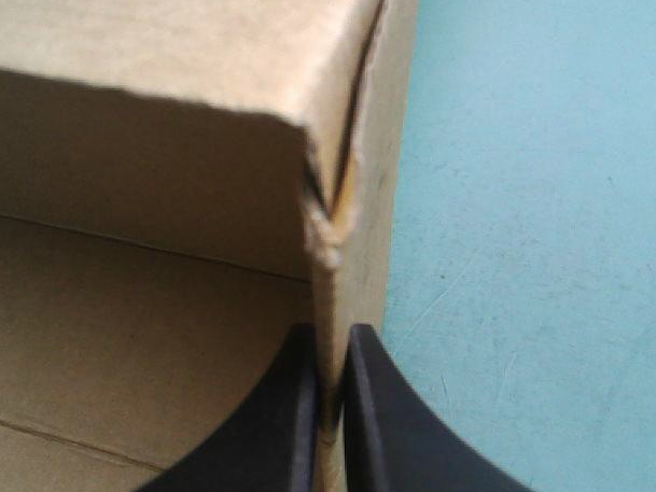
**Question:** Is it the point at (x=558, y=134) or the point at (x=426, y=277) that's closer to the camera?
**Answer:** point at (x=426, y=277)

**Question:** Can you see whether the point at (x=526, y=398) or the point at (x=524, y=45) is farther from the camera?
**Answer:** point at (x=524, y=45)

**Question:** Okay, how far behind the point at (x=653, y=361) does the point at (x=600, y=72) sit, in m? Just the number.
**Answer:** 0.104

